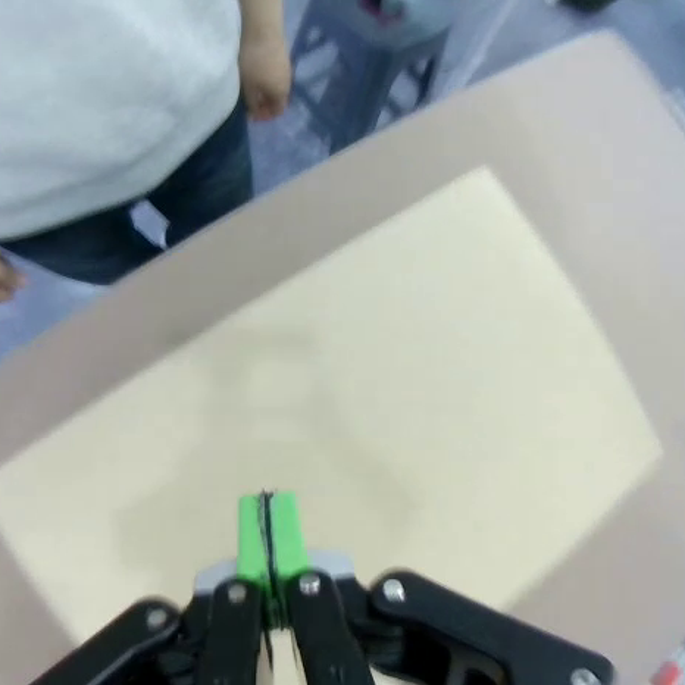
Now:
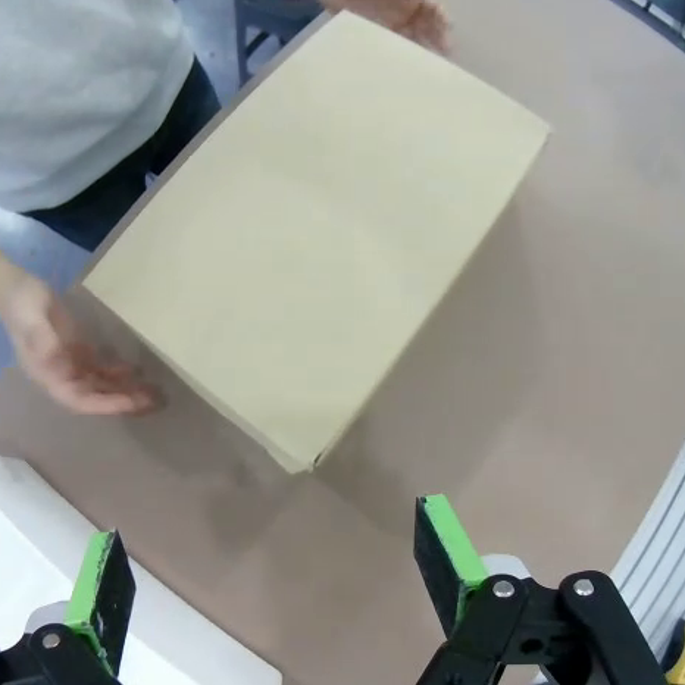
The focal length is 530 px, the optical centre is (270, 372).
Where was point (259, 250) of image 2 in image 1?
[232, 542]
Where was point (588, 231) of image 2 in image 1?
[614, 521]
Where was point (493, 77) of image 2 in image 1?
[598, 285]
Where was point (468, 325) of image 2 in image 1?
hidden
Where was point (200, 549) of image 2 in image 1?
out of view
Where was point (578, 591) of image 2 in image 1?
on the gripper
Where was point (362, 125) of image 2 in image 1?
[444, 390]
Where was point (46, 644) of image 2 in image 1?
on the gripper
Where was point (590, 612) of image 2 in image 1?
on the gripper
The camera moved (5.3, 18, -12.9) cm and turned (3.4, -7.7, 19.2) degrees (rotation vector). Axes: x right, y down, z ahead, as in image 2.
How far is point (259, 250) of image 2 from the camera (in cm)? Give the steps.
In image 1: (232, 542)
Lens distortion: small
Corrected for the turn = (232, 542) rotated by (-3.4, 7.7, -19.2) degrees = (367, 569)
Disparity in y = 569 − 250 = 319 px
Pixels from centre = 569 − 372 = 197 px
Depth = (focal length × move down − pixels from centre × move ahead) ÷ disparity = (530 × 18 − 197 × (-12.9)) ÷ 319 = (9540 − (-2541.3)) ÷ 319 = 12081.3 ÷ 319 = 37.9 cm
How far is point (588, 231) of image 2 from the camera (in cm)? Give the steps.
In image 1: (614, 521)
Lens distortion: too large to triangulate
Depth by eye ≈ 46.0 cm
